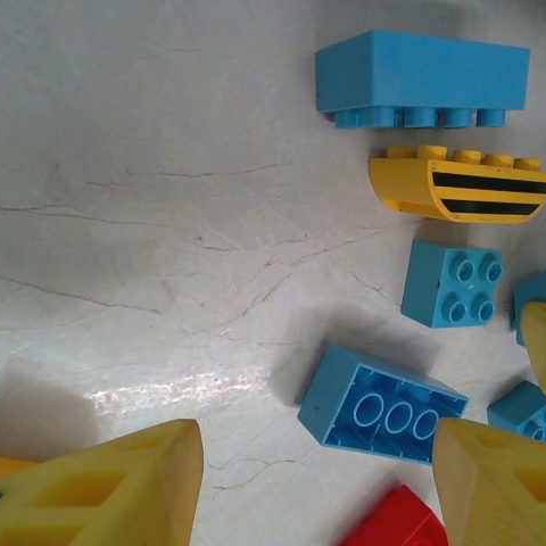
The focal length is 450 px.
Does moving the long blue brick at (423, 74) to the image centre require increasing its x-coordinate? no
Because of the long blue brick at (423, 74), which side of the frame is the safe lane, left or right? left
